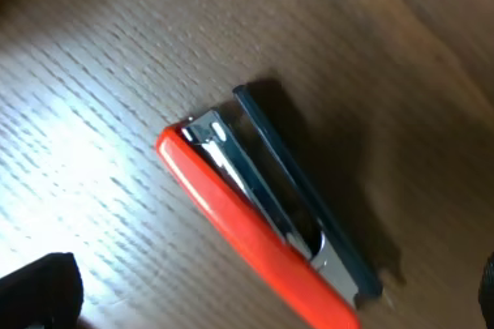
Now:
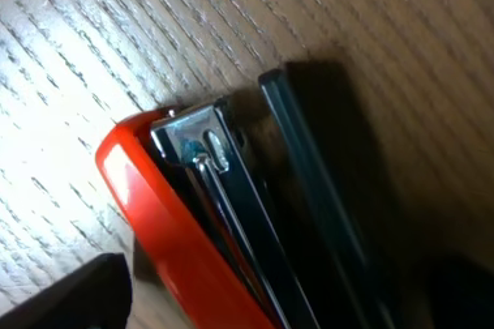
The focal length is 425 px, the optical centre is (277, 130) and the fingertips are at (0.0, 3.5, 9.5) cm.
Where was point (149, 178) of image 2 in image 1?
[185, 151]
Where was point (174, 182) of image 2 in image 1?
[198, 152]
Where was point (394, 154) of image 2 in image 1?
[313, 123]
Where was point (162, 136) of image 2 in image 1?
[188, 130]
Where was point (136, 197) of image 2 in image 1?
[180, 163]
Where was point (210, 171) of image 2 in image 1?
[216, 144]
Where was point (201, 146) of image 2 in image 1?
[209, 132]
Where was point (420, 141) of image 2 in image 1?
[327, 114]
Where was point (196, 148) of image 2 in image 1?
[207, 133]
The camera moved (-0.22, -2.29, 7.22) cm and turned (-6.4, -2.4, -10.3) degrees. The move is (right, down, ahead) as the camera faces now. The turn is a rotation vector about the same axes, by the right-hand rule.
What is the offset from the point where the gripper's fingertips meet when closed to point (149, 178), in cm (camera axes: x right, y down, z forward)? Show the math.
Match in image 1: (185, 151)
Lens distortion: small
Corrected for the turn = (185, 151) rotated by (6.4, 2.4, 10.3) degrees = (205, 89)
Shift in y = 89 − 178 = -89 px
Pixels from centre = 89 − 130 = -41 px
Depth = (focal length × move down − pixels from centre × move ahead) / shift = (425 × (-2.29) − (-41) × 7.22) / (-89) = (-973.25 − (-296.02)) / (-89) = -677.23 / (-89) = 7.6 cm
Right of the camera = (x − centre x) × depth / focal length = (149 − 277) × 7.6 / 425 = -2.3 cm
Down from the camera = (y − centre y) × depth / focal length = (178 − 130) × 7.6 / 425 = 0.9 cm
From the fingertips = (right, down, depth) − fingertips = (-2.3, 0.9, 7.6) − (0.0, 3.5, 9.5) = (-2.3, -2.6, -1.9) cm
Between the fingers? no
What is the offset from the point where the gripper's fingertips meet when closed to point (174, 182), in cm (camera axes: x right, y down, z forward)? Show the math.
Match in image 1: (198, 152)
Lens distortion: small
Corrected for the turn = (198, 152) rotated by (6.4, 2.4, 10.3) degrees = (218, 92)
Shift in y = 92 − 182 = -90 px
Pixels from centre = 92 − 130 = -38 px
Depth = (focal length × move down − pixels from centre × move ahead) / shift = (425 × (-2.29) − (-38) × 7.22) / (-90) = (-973.25 − (-274.36)) / (-90) = -698.89 / (-90) = 7.8 cm
Right of the camera = (x − centre x) × depth / focal length = (174 − 277) × 7.8 / 425 = -1.9 cm
Down from the camera = (y − centre y) × depth / focal length = (182 − 130) × 7.8 / 425 = 1.0 cm
From the fingertips = (right, down, depth) − fingertips = (-1.9, 1.0, 7.8) − (0.0, 3.5, 9.5) = (-1.9, -2.5, -1.7) cm
Between the fingers? no
